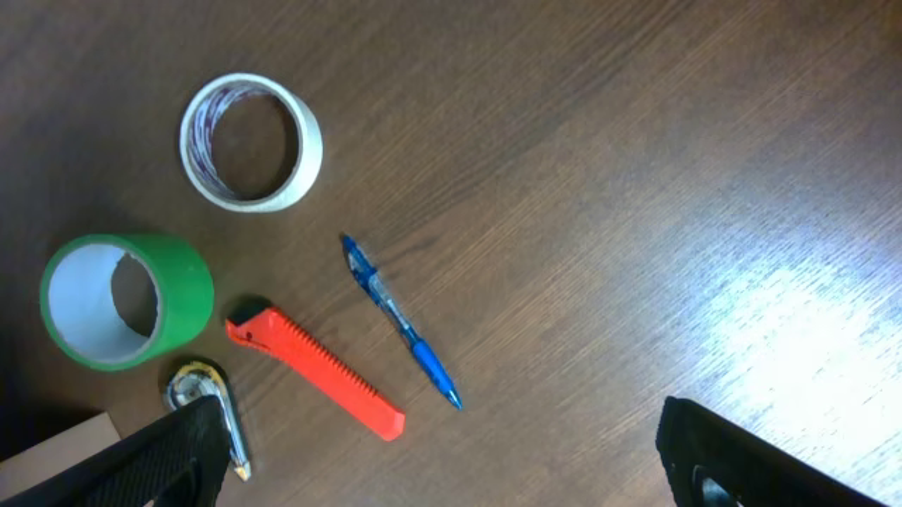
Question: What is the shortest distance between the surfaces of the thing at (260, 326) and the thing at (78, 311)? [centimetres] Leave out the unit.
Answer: 1.5

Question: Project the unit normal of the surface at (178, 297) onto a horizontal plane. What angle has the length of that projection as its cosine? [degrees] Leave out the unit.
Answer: 0

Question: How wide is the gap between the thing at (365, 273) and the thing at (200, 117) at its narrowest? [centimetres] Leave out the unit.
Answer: 3.8

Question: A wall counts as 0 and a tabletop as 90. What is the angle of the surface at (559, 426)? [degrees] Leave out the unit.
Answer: 90

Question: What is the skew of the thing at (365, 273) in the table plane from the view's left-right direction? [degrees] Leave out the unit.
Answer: 55

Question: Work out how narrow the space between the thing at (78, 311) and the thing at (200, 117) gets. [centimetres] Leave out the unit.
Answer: 3.9

